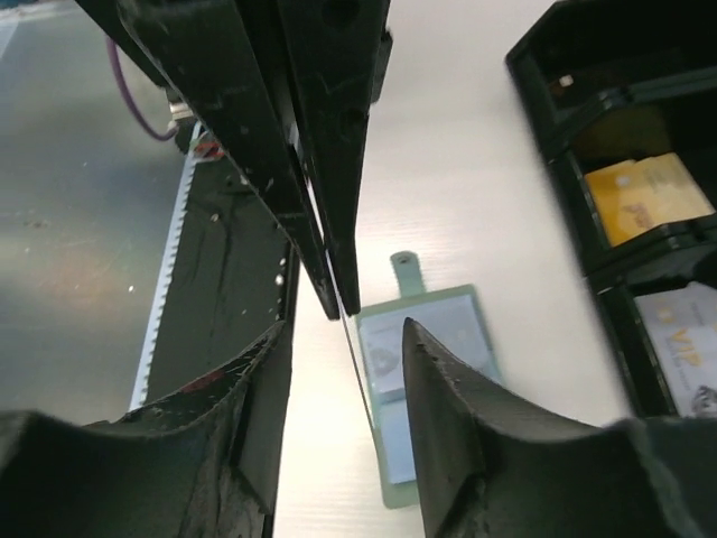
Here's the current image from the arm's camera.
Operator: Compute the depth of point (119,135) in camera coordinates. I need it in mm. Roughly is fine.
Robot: approx. 521 mm
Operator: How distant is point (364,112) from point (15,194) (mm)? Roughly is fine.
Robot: approx. 570 mm
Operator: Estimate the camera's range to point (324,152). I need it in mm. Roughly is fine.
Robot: approx. 120 mm
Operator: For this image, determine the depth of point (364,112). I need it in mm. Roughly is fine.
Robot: approx. 113 mm
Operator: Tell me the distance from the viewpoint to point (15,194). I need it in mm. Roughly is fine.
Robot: approx. 510 mm
